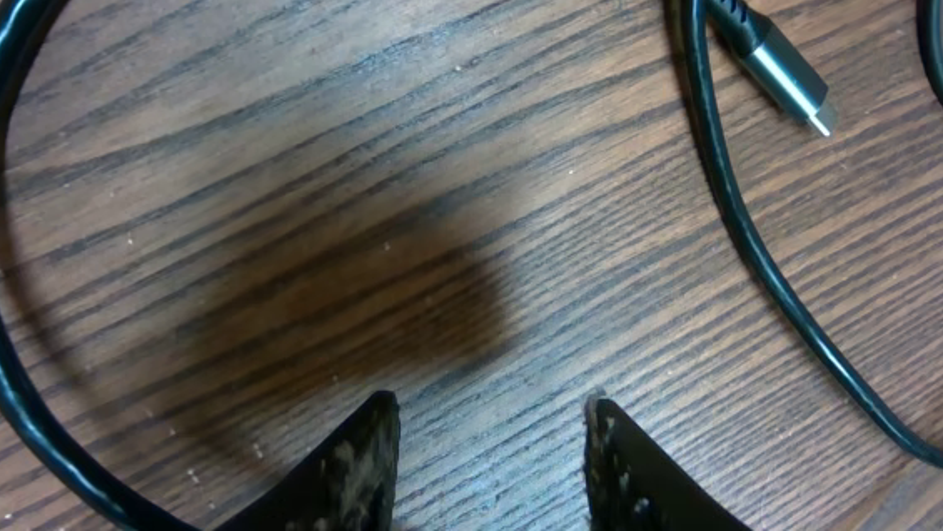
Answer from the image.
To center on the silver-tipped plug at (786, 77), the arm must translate right.
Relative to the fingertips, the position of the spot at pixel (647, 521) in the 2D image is lower.
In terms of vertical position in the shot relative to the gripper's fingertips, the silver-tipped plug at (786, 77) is further up.
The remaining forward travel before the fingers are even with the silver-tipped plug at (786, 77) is 1.9 in.
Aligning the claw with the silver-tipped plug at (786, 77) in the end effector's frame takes 2.4 in right and 2.0 in up.
